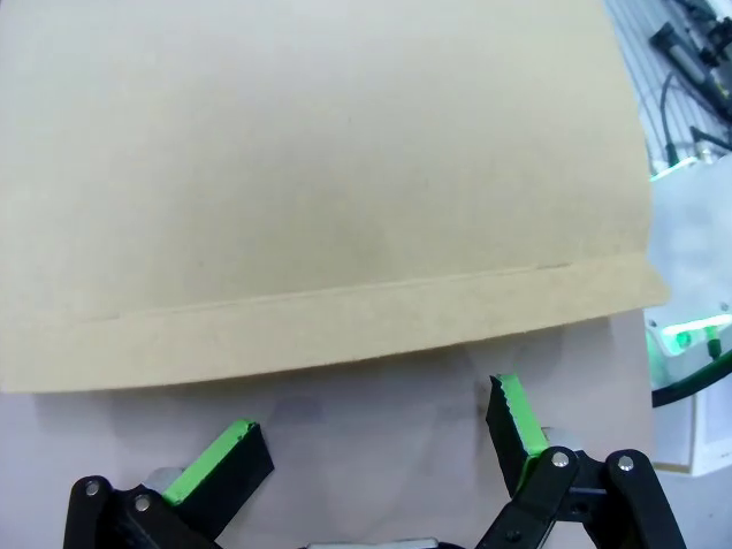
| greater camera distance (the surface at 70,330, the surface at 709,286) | surface at 709,286 |
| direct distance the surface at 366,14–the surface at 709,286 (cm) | 32.1 |
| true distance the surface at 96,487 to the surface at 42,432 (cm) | 7.4 |
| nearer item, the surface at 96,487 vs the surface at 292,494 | surface at 96,487 |
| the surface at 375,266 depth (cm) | 13.1 |
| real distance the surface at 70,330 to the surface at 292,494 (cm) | 9.6 |
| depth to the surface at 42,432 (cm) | 12.0 |
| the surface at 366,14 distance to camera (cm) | 11.6 |
